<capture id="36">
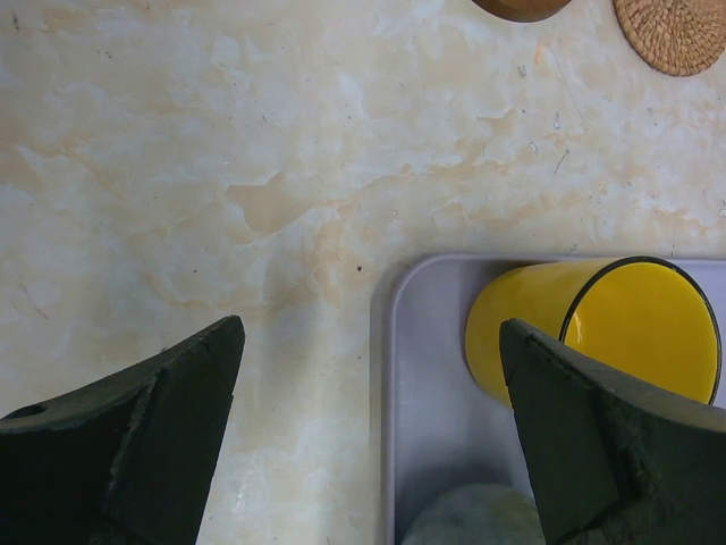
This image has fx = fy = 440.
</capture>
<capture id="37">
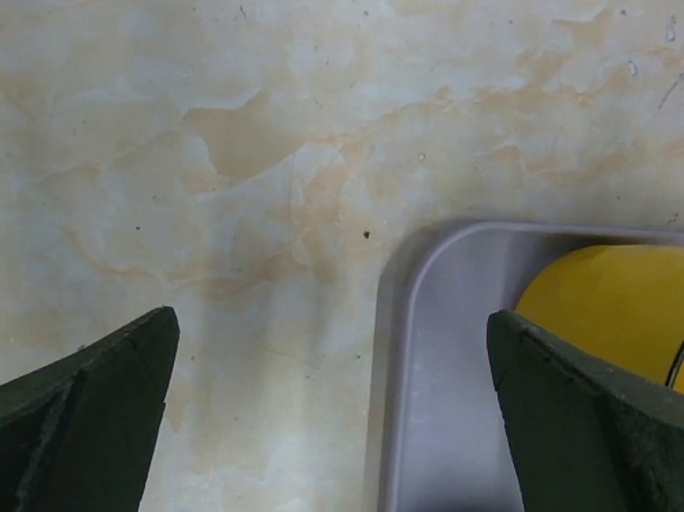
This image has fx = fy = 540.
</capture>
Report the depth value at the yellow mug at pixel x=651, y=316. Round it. 15 cm
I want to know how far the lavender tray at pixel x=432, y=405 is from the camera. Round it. 22 cm
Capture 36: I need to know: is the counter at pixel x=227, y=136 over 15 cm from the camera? Yes
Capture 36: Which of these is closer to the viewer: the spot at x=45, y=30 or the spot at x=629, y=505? The spot at x=629, y=505
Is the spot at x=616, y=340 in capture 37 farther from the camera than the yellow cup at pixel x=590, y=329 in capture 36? No
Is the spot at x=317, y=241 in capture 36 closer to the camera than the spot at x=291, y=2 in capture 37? No
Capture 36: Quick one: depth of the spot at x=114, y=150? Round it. 21 cm
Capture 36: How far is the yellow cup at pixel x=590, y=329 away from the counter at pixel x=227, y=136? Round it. 23 cm
